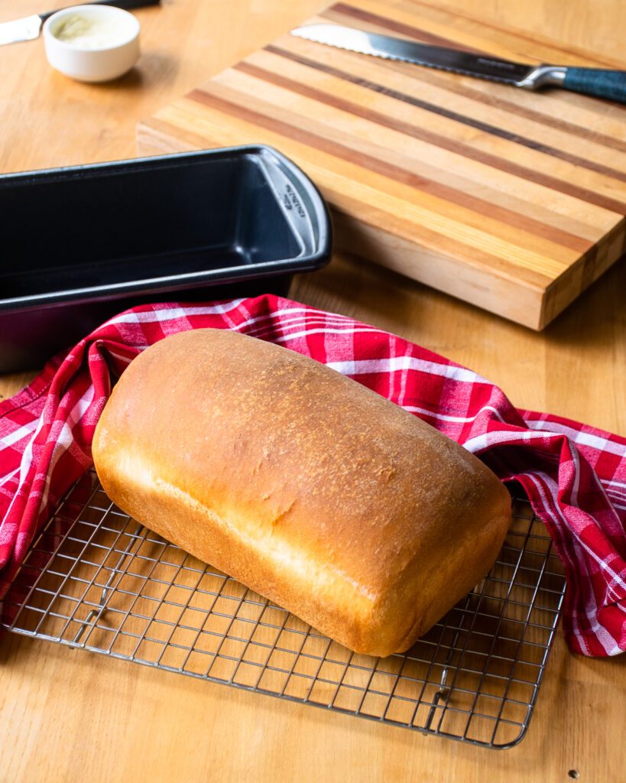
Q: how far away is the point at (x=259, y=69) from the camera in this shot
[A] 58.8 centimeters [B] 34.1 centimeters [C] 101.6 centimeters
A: C
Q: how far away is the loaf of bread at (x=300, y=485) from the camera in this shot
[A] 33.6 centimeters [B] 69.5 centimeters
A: B
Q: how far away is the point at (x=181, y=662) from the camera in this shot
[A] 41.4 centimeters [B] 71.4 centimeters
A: B
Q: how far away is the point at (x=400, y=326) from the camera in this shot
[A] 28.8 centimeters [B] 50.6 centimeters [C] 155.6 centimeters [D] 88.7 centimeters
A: D
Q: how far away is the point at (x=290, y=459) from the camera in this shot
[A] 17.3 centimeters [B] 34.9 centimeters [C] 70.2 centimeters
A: C
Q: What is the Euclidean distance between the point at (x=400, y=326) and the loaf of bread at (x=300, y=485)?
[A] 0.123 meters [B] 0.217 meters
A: B
